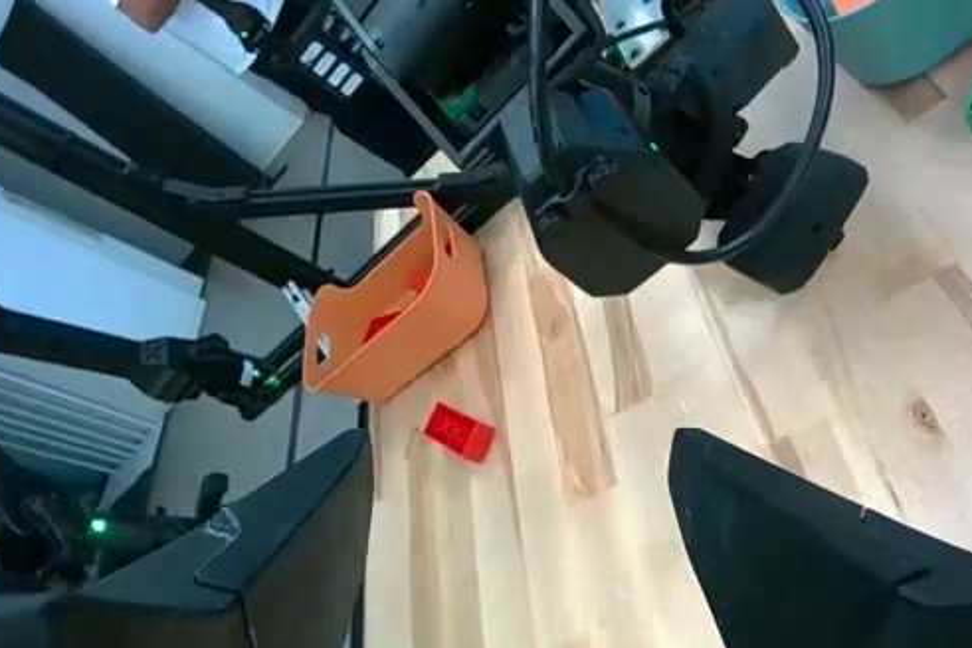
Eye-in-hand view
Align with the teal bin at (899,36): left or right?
Should be right.
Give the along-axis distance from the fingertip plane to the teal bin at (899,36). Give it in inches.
I'd say 11.2 inches.
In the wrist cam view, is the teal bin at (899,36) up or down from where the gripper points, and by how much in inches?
Roughly 3.7 inches up.
